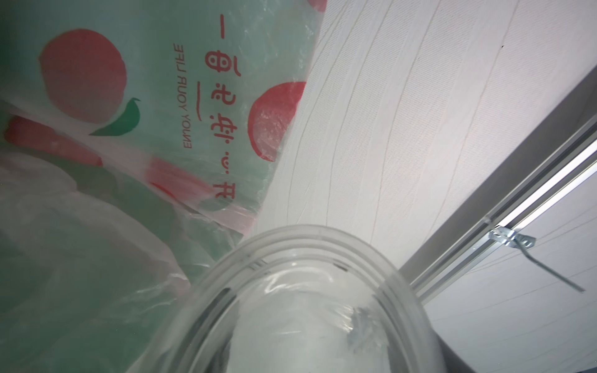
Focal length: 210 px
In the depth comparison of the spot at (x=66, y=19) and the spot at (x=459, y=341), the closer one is the spot at (x=66, y=19).
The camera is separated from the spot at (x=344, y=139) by 416 millimetres.
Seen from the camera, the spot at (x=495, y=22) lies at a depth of 274 millimetres.
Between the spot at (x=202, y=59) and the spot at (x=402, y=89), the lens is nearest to the spot at (x=202, y=59).
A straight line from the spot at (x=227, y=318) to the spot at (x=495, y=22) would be 419 millimetres long.
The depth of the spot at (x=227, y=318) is 85 millimetres.
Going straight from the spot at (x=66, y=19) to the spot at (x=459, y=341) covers 762 millimetres.
